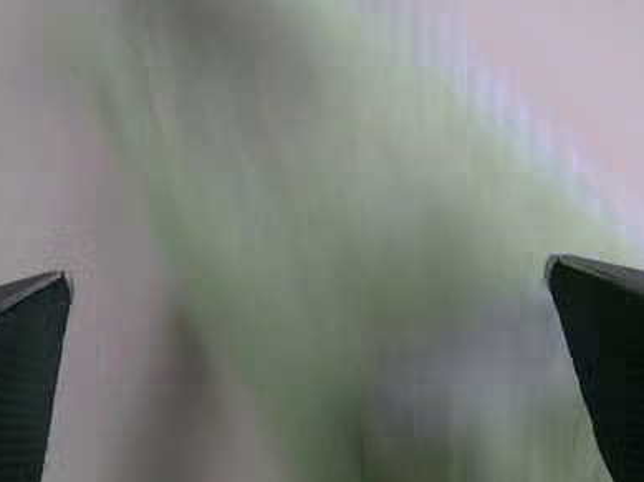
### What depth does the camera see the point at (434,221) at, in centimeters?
17.8 cm or so.

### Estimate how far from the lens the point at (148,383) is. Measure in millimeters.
I'd estimate 133 mm.

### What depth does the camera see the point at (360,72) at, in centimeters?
The point at (360,72) sits about 22.1 cm away.

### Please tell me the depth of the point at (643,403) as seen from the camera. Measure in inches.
3.2 in or so.

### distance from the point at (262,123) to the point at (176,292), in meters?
Somewhere around 0.069 m.

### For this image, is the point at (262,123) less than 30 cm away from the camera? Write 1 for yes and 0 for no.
1

